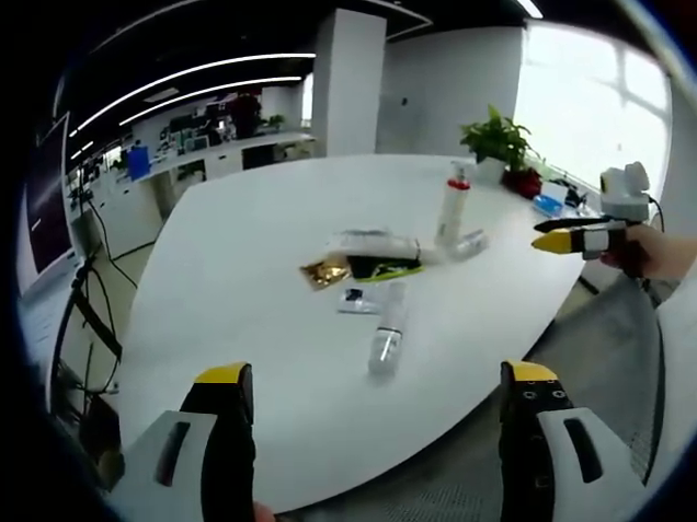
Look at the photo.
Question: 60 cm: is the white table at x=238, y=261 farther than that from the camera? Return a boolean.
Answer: false

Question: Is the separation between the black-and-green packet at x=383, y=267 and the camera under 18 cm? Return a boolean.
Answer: false

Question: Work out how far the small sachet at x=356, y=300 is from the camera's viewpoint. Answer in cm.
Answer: 31.2 cm

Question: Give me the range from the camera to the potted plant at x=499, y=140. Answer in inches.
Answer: 30.7 in

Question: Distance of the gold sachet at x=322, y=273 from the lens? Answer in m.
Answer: 0.361 m

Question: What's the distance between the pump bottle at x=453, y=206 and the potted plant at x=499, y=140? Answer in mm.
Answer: 766 mm

